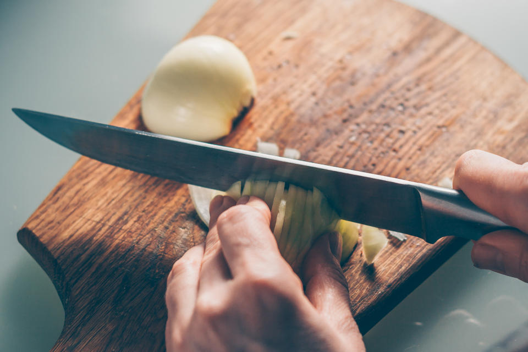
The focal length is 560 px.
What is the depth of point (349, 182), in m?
0.267
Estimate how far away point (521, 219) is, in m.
0.241
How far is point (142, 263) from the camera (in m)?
0.295
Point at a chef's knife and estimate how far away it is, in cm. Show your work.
Location: (236, 166)
Edge pixels: (16, 112), (505, 227)
Size in pixels = √((505 − 16)² + (227 − 112)²) = 502 px
Actual size ≈ 24.5 cm
Distance from the camera = focal length × actual size / size in pixels = 560 × 24.5 / 502 = 27.3 cm
